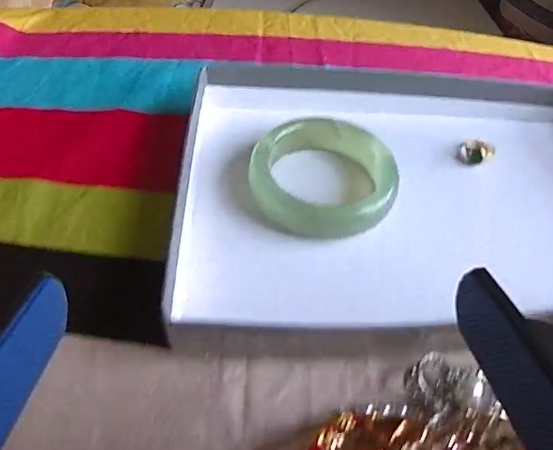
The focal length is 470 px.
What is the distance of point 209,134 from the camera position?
27.3cm

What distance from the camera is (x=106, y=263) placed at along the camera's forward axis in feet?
0.717

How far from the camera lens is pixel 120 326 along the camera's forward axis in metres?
0.199

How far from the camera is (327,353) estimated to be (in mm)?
191

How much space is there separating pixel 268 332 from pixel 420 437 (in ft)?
0.220

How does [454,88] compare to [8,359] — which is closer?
[8,359]

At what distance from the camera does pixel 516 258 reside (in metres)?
0.232

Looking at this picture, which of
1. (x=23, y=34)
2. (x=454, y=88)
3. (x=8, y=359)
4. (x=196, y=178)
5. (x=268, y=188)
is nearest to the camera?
(x=8, y=359)

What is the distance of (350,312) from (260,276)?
0.145 ft

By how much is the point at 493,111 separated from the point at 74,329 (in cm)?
29.2

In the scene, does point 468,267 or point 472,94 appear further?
point 472,94

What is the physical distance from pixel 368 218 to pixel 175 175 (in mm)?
108

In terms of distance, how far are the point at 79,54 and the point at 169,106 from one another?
0.346 feet

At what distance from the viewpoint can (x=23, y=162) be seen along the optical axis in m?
0.255

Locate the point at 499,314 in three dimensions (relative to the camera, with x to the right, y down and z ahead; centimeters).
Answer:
(4.6, 2.0, 9.0)

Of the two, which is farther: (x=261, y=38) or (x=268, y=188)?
(x=261, y=38)

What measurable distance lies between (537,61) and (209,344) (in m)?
0.385

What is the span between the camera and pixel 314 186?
10.05 inches

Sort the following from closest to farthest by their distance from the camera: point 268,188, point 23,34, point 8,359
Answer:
point 8,359
point 268,188
point 23,34

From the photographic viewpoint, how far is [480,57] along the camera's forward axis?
0.368 metres

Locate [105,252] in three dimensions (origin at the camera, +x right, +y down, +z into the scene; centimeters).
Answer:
(-8.3, 1.5, 22.2)

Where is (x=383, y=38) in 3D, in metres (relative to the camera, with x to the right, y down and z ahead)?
(0.092, -0.156, 0.372)

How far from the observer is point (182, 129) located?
0.927 ft
